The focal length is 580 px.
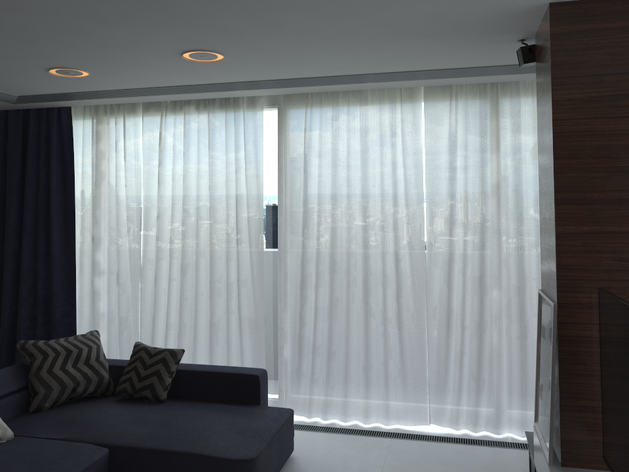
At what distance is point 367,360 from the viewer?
4.47 m

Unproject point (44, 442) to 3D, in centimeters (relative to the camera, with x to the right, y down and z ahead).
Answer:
(-154, 117, 343)

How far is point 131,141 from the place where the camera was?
500 cm

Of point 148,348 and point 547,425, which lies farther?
point 148,348

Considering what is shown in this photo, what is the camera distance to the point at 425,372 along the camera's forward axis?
441 cm

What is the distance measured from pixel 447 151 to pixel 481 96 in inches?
18.7

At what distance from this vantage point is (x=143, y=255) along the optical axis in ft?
16.3

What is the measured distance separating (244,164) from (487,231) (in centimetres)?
200

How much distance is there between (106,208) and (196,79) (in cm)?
173

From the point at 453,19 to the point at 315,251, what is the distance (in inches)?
90.2

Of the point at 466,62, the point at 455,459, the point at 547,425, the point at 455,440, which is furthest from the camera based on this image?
the point at 455,440

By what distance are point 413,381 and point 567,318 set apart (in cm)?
204

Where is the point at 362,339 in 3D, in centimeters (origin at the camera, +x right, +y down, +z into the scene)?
(36, 79, 452)

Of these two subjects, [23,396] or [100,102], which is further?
[100,102]

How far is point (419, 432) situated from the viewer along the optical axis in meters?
4.37

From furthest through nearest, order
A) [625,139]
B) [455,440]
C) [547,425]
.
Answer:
[455,440]
[547,425]
[625,139]

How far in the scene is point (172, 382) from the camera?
4.24 meters

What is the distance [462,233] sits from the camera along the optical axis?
430 centimetres

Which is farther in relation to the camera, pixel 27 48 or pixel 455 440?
pixel 455 440

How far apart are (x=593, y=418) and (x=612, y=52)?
5.21ft

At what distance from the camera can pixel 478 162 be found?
424cm

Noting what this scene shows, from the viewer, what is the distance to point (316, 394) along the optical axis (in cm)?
463

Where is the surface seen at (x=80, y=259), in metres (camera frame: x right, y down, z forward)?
(-2.05, 0.21, 5.12)
